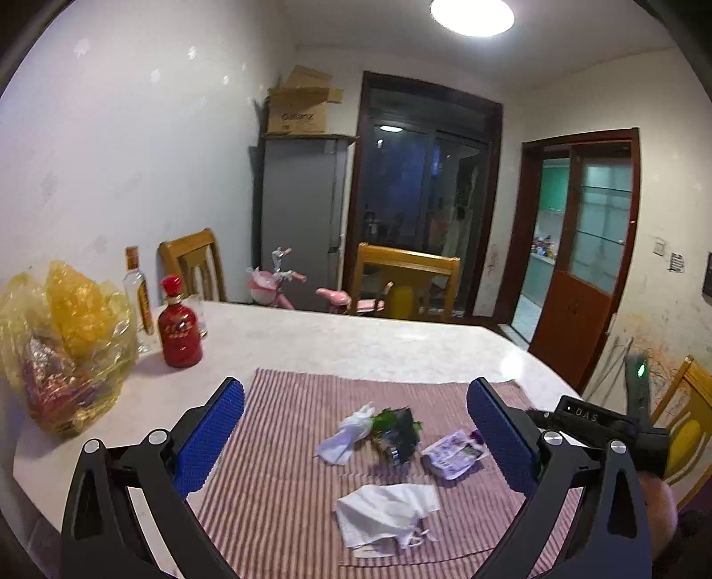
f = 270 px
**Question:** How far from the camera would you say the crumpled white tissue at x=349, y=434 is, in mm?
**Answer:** Around 377 millimetres.

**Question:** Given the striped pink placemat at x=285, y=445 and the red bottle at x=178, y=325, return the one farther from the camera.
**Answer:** The red bottle, it's more distant.

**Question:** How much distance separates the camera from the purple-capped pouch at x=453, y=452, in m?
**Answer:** Depth: 0.37 metres.

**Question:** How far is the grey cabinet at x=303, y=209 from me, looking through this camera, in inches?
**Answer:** It's roughly 71 inches from the lens.

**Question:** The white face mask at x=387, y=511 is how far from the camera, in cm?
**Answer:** It's 26 centimetres away.

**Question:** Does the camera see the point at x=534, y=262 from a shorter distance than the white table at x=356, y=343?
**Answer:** No.

